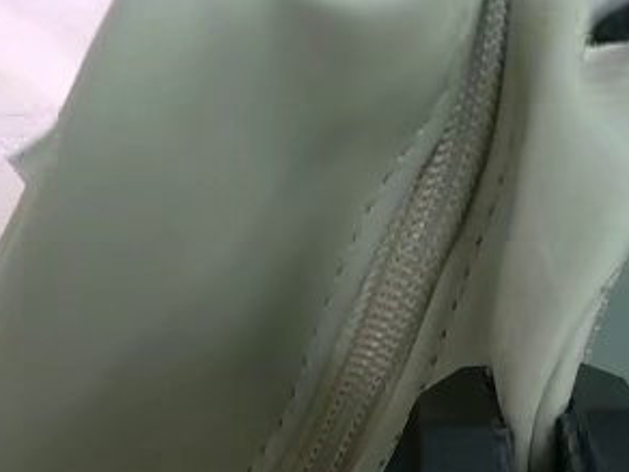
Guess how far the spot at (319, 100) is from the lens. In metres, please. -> 0.103 m
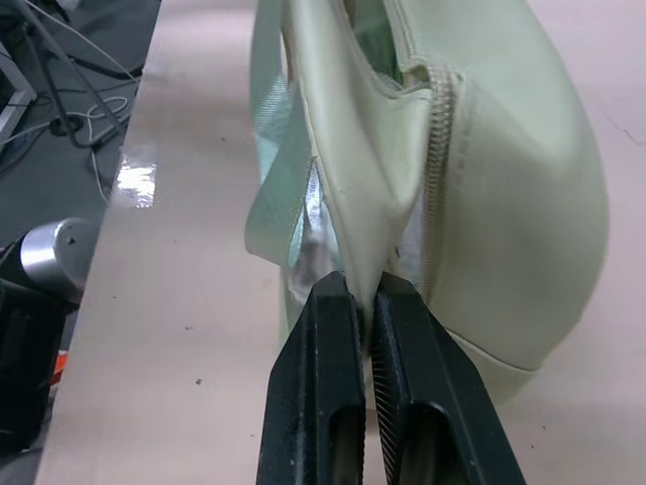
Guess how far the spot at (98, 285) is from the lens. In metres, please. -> 0.223 m
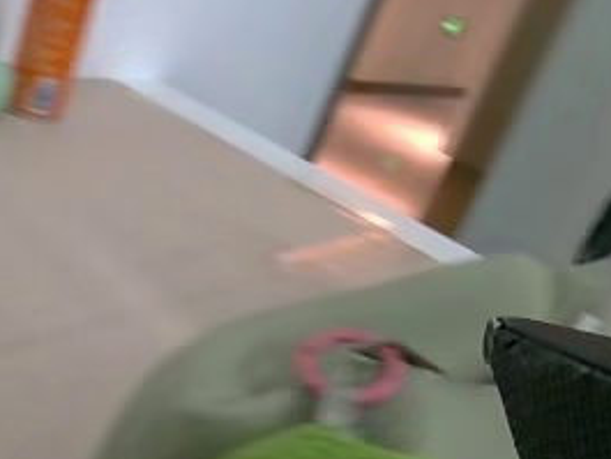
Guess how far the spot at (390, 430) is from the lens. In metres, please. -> 0.187 m
